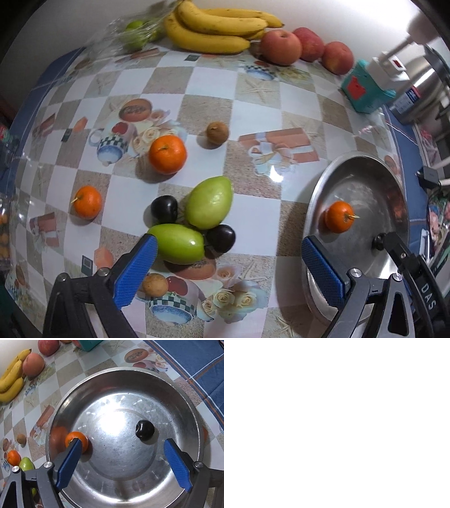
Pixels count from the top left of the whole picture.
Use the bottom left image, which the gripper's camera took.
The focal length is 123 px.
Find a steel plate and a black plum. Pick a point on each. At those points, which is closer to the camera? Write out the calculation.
Steel plate: pixel (162, 499), depth ≈ 11.9 cm
Black plum: pixel (144, 429), depth ≈ 15.9 cm
Depths: 11.9 < 15.9
Answer: steel plate
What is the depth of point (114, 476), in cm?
16.2
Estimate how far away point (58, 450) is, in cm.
17.5
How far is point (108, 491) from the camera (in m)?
0.15
